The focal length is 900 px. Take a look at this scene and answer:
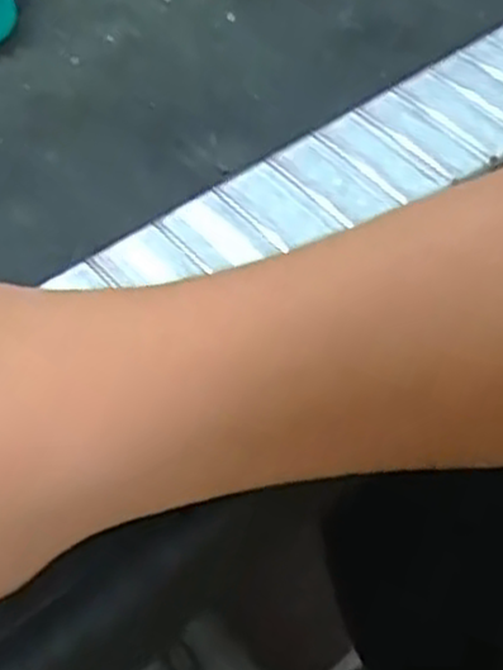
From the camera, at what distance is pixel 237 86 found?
1.457 ft

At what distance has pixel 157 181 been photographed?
395 mm

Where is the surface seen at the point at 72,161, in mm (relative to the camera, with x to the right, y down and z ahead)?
(-81, -79, 404)

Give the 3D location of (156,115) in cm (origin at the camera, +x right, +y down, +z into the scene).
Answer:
(-4.5, -10.4, 42.7)

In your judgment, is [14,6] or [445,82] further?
[14,6]

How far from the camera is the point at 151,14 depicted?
47.3cm

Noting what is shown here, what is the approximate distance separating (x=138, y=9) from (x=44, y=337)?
0.292 metres

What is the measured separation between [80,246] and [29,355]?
0.148 m

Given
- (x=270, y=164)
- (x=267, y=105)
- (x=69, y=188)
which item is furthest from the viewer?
(x=267, y=105)

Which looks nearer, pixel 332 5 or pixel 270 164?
pixel 270 164

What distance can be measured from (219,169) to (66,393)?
204mm

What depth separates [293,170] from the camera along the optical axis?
356mm

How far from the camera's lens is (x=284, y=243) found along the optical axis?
1.086 ft

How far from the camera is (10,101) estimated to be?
0.433m

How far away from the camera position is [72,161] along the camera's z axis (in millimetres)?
404

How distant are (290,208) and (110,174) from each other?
9.8 centimetres

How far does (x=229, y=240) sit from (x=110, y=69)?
0.161m

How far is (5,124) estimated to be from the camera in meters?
0.423

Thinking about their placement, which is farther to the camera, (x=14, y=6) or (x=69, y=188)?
(x=14, y=6)

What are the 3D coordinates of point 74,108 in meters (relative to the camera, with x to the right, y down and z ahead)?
(-0.084, -0.108, 0.424)

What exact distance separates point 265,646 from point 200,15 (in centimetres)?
73.1

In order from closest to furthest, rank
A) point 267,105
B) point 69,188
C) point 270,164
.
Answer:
point 270,164
point 69,188
point 267,105

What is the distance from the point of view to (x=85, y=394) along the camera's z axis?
9.11 inches
